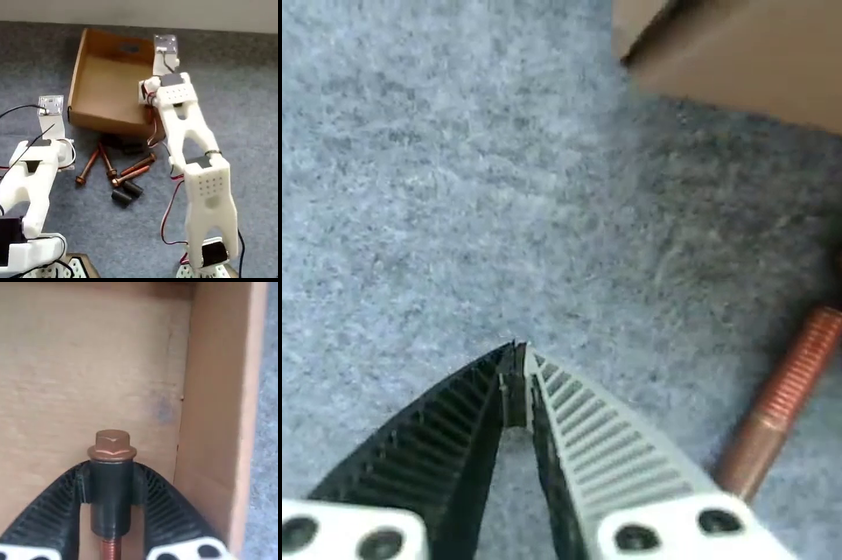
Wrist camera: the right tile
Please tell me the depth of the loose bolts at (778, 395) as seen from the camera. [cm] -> 11.4 centimeters.
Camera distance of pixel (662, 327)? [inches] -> 4.6 inches.
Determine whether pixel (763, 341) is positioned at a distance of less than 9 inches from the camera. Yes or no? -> Yes.
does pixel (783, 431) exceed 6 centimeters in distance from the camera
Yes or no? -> Yes.
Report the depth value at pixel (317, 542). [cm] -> 6.5 centimeters.
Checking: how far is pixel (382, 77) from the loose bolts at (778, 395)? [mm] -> 106 millimeters.
